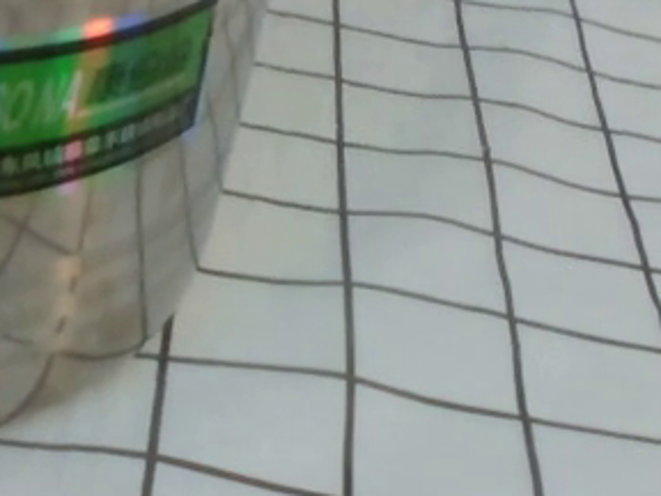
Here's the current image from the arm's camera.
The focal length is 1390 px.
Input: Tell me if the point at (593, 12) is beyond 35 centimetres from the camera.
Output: yep
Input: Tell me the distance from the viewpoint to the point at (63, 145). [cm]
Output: 26.4 centimetres from the camera.
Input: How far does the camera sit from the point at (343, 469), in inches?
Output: Somewhere near 13.0 inches.
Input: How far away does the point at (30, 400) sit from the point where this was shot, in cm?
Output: Close to 31.2 centimetres.
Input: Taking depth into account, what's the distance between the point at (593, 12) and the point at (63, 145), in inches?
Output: About 13.7 inches, straight-line.
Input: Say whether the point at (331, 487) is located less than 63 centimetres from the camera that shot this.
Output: yep
